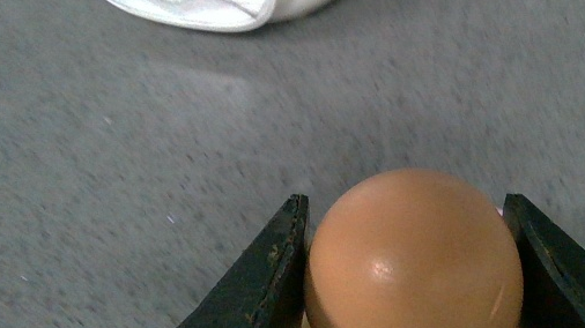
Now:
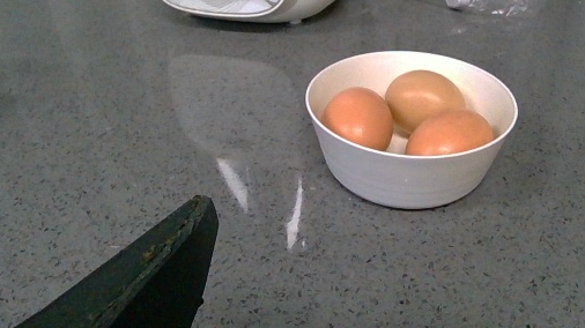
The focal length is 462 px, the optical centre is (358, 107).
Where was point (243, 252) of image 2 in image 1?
out of view
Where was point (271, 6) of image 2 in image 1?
[252, 18]
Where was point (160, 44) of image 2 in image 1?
[110, 67]
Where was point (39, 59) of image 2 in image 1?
out of view
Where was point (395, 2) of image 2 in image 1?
out of view
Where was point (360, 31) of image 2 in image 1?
[389, 32]
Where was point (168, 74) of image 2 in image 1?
[113, 143]
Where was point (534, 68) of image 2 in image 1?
out of view
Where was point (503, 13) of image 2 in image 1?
out of view
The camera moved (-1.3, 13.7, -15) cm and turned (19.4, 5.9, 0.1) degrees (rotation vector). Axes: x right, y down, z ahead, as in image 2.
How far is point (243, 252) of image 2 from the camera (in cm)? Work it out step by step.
Same point in image 1: out of view, so can't triangulate
Estimated depth ≈ 22.5 cm
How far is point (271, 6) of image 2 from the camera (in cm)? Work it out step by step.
Same point in image 1: (252, 18)
Lens distortion: small
Without the rotation = (252, 18) rotated by (-19.4, -5.9, -0.1) degrees = (201, 176)
Shift in y = 176 - 6 = 170 px
Pixels from centre = 176 - 107 = 69 px
Depth = (focal length × move down - pixels from centre × move ahead) / shift = (462 × 13.7 - 69 × (-15)) / 170 = (6329.4 - (-1035)) / 170 = 7364.4 / 170 = 43.3 cm
